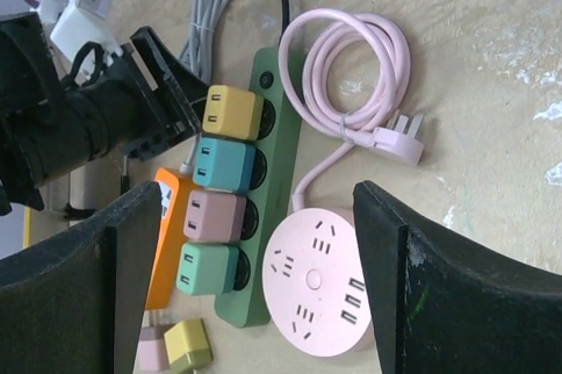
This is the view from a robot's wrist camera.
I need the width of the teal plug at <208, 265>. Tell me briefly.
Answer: That'd be about 4.9 centimeters.
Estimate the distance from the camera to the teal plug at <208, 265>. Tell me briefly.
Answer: Close to 37.6 centimeters.
